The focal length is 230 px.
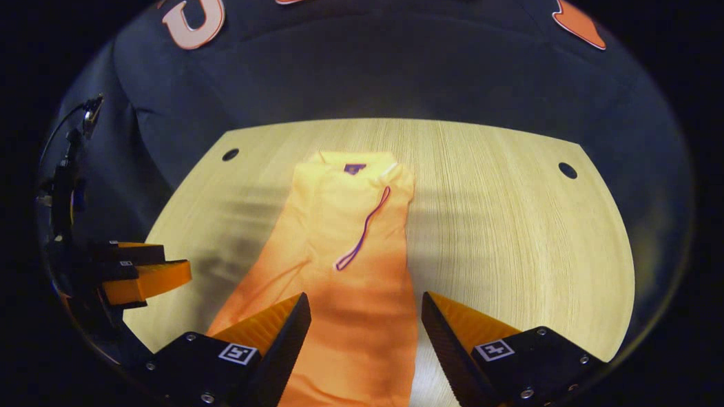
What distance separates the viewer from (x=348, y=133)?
0.482m

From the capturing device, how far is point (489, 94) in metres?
0.363

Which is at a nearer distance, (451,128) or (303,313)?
(303,313)

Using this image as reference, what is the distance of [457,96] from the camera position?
1.298ft

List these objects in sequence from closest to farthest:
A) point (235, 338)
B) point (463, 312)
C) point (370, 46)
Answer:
point (235, 338) < point (463, 312) < point (370, 46)

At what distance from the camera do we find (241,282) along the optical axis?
0.264 m

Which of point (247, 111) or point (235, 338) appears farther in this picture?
point (247, 111)

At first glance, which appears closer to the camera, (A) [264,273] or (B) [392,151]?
(A) [264,273]

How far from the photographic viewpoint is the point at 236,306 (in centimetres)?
23.5

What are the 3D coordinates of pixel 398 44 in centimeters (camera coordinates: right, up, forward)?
(7.0, 34.0, 31.0)

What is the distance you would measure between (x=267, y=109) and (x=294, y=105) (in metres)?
0.085

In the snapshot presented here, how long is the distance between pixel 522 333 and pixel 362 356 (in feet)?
0.619

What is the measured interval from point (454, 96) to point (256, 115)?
51.7cm

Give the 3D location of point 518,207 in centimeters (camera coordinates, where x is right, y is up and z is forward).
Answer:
(25.2, -0.6, 29.3)

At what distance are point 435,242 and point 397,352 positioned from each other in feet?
0.549

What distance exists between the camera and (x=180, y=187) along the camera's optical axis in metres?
0.455

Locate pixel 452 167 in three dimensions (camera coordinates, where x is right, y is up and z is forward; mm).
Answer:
(165, 75, 372)

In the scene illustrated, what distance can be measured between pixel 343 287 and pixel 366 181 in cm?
19.2

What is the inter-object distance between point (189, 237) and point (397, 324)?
0.415 meters

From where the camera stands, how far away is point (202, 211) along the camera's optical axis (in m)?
0.385

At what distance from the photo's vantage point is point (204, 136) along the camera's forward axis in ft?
1.880

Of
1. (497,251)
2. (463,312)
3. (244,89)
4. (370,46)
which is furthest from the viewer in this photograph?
(244,89)

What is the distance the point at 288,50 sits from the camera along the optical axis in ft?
1.120
